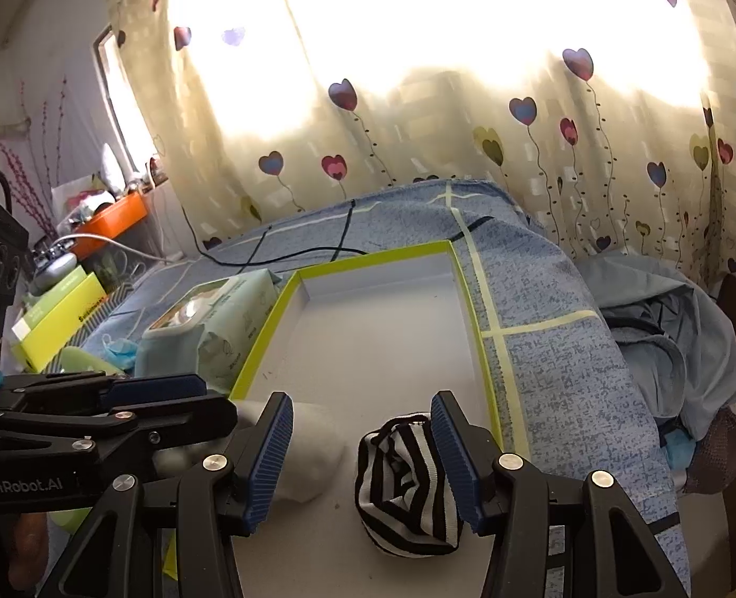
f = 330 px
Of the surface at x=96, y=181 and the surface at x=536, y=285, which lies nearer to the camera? surface at x=536, y=285
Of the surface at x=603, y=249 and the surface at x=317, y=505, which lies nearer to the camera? surface at x=317, y=505
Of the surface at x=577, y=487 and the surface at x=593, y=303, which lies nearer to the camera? surface at x=577, y=487
